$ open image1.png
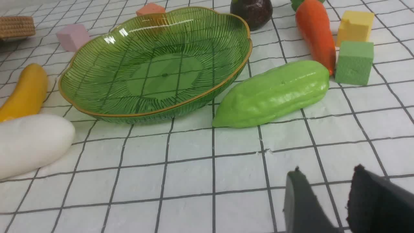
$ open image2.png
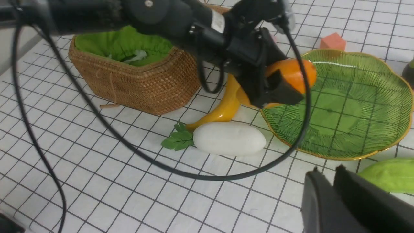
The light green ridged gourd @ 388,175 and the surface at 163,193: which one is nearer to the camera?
the light green ridged gourd @ 388,175
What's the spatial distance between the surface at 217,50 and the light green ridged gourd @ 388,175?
about 29.6 cm
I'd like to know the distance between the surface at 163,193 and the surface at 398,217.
about 46.2 cm
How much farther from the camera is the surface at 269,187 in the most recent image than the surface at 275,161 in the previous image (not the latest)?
20.7 cm
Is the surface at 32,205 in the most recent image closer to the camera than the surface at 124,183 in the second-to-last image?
no
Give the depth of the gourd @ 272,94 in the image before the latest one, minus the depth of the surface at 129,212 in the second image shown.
-22.1 cm
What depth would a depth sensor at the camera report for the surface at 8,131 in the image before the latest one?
about 29.3 cm
